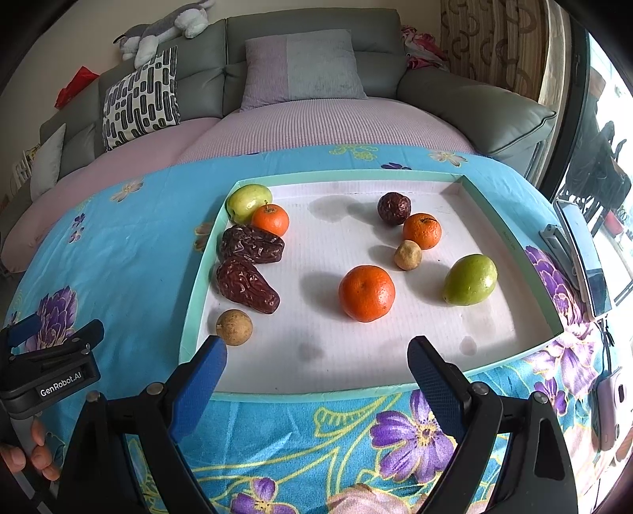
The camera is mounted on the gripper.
In terms of distance from the camera, does the spot at (483, 316) exceed the spot at (476, 224)?
1) Yes
2) No
2
Which has the lower depth value, the spot at (415, 435) or the spot at (174, 183)?
1) the spot at (415, 435)
2) the spot at (174, 183)
1
Please give distance of the shallow teal-rimmed white tray at (198, 293) from the spot at (483, 316).
1) 23.0 cm
2) 11.4 cm
1
distance camera the shallow teal-rimmed white tray at (198, 293)
1) 16.8 cm
2) 1.6 cm
3) 3.6 cm
4) 7.7 cm
1
Which sits further from the lens, the largest glossy orange at (367, 293) or the spot at (213, 380)?
1) the largest glossy orange at (367, 293)
2) the spot at (213, 380)
1
